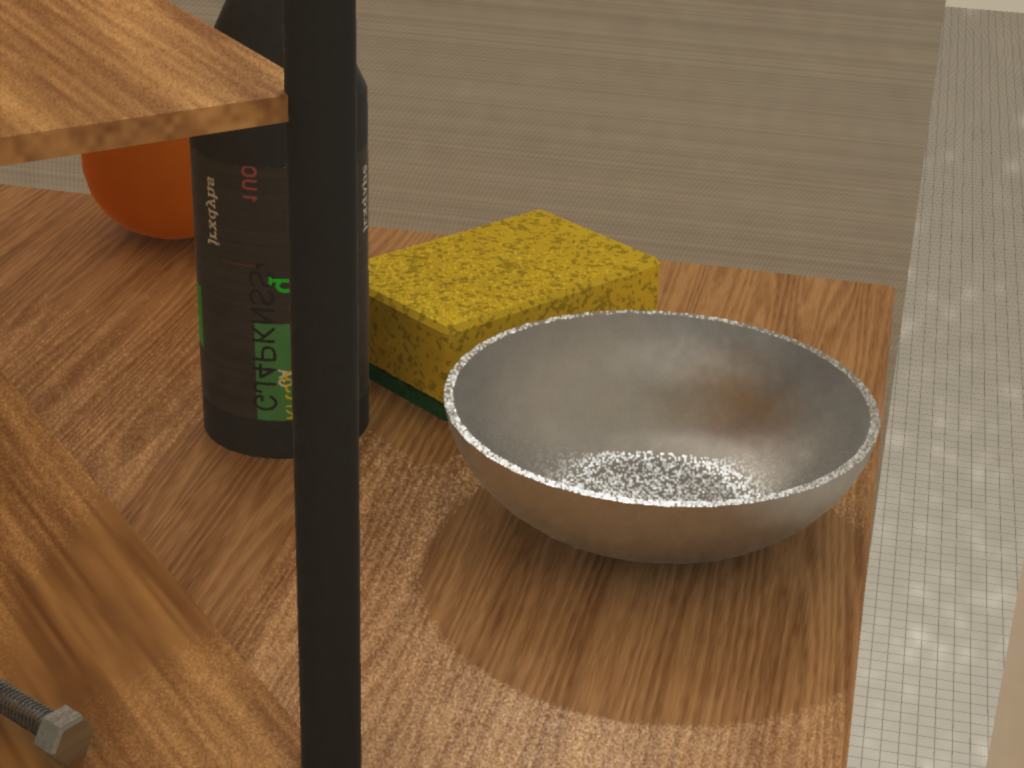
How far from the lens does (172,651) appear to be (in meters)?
0.514

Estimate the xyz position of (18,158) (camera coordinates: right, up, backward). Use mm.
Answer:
(-98, 45, -360)

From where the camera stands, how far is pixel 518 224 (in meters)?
0.736

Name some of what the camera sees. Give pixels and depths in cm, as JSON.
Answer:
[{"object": "sponge", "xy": [490, 294], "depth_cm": 67.1}]

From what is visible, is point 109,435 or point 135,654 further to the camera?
point 109,435

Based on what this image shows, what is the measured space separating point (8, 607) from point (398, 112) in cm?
66.4

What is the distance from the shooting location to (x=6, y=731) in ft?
1.572

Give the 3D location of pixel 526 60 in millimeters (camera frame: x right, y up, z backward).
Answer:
(9, 199, -1114)

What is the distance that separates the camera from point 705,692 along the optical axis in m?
0.514

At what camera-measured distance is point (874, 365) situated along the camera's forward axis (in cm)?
71.3

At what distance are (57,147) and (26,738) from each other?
18.4 centimetres

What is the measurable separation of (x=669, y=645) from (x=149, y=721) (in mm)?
152

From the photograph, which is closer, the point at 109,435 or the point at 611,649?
the point at 611,649

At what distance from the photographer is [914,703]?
6.782 ft

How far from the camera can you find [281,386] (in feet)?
2.025

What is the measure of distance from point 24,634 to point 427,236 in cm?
34.7

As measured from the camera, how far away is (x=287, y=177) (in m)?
0.397
